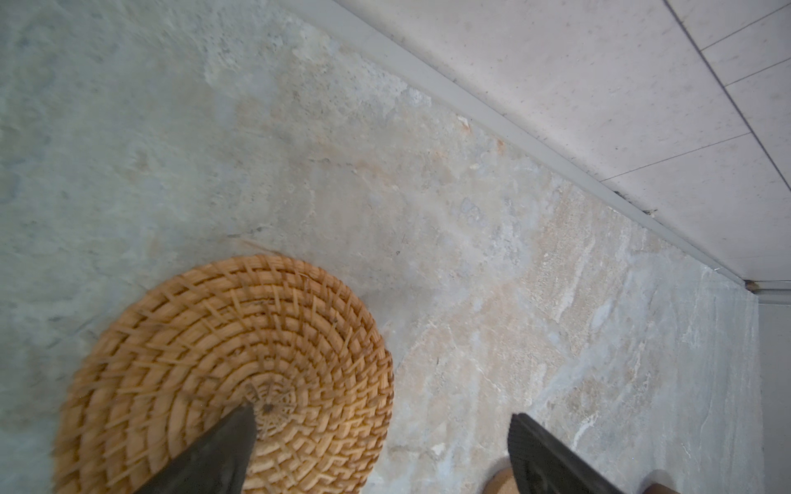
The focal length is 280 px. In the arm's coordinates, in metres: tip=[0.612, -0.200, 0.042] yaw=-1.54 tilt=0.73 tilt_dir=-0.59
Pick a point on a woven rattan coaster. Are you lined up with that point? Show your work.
Woven rattan coaster: at (253, 328)
Going straight down, the gripper lands at: (354, 400)
Offset right in the image ≈ -0.039 m
Offset up in the image ≈ 0.029 m
Image right, in the arm's axes = (cos(yaw), sin(yaw)) = (cos(-1.54), sin(-1.54)) = (0.031, -1.000)
Image up, in the arm's axes = (-sin(yaw), cos(yaw)) = (1.000, 0.031)
Move = offset right · image right + offset up · image up = -0.039 · (0.031, -1.000) + 0.029 · (1.000, 0.031) = (0.028, 0.040) m
New position = tip + move = (0.612, -0.200) + (0.028, 0.040) = (0.640, -0.160) m
Distance to move = √(0.028² + 0.040²) = 0.049 m
Lined up (within 0.02 m)? 0.049 ≥ 0.02, so no
